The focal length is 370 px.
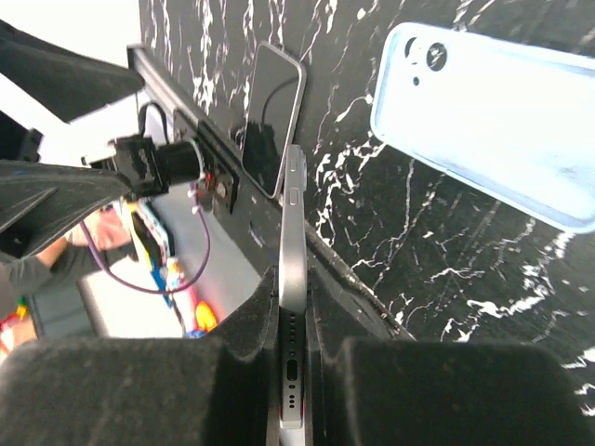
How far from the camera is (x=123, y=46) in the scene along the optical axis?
0.658 m

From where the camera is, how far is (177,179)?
517 millimetres

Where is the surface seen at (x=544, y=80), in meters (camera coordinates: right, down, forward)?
(0.123, -0.073, 0.181)

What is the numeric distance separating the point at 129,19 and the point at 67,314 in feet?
7.238

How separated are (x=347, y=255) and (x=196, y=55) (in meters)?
0.335

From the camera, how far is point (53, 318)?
223.3 centimetres

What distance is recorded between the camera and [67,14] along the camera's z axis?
0.582 metres

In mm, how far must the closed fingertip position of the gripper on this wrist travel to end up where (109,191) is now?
123

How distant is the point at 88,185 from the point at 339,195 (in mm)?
202

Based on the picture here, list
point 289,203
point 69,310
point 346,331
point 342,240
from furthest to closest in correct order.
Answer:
point 69,310 → point 342,240 → point 289,203 → point 346,331

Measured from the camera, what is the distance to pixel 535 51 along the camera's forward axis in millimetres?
180

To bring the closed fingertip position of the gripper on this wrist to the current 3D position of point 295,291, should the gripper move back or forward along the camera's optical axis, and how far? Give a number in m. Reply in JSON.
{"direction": "back", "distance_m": 0.047}

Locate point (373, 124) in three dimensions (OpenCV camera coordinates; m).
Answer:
(0.054, -0.074, 0.262)

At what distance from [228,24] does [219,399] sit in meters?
0.439

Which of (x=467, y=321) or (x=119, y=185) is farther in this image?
(x=467, y=321)

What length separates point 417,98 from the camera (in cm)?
23.9

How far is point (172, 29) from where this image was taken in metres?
0.511

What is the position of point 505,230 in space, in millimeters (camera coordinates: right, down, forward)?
(125, 2, 218)

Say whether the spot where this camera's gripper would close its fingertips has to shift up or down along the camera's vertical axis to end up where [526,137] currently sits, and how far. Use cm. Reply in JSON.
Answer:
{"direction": "up", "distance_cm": 6.8}

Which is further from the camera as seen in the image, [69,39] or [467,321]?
[69,39]

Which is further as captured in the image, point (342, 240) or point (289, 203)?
point (342, 240)

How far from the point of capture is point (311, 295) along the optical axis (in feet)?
0.355

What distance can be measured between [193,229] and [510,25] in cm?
59.4

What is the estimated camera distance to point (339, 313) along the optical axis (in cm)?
9.4

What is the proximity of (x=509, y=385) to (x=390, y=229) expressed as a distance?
266 mm

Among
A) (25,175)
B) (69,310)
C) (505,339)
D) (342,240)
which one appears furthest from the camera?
(69,310)

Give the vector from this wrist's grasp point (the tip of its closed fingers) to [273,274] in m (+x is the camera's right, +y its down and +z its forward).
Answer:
(-0.007, -0.002, -0.016)
